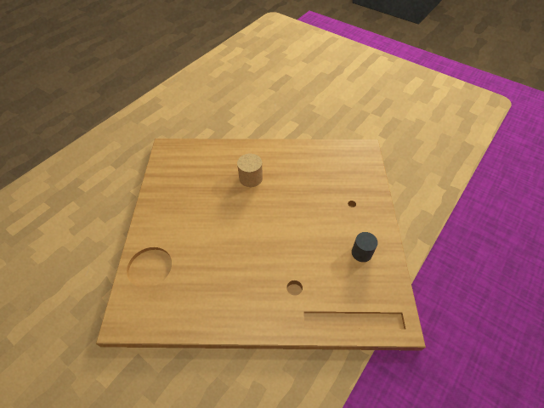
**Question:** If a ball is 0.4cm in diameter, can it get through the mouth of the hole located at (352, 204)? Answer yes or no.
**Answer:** Yes.

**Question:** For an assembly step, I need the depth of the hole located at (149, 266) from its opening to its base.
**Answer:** Roughly 0.4cm.

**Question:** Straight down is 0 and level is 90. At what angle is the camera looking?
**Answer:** Roughly 36°.

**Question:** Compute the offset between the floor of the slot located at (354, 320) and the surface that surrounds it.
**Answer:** Roughly 0.3cm.

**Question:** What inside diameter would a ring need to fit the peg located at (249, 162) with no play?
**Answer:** Roughly 2.0cm.

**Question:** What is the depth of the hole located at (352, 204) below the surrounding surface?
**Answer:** Roughly 0.7cm.

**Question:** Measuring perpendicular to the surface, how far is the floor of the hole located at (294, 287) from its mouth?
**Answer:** Roughly 0.7cm.

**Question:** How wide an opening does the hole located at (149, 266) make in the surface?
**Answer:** Roughly 3.2cm.

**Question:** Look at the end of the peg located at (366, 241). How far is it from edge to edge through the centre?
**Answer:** Roughly 1.5cm.

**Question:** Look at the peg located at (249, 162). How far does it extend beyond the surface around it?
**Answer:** Roughly 1.9cm.

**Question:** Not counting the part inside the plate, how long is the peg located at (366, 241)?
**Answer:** Roughly 1.7cm.

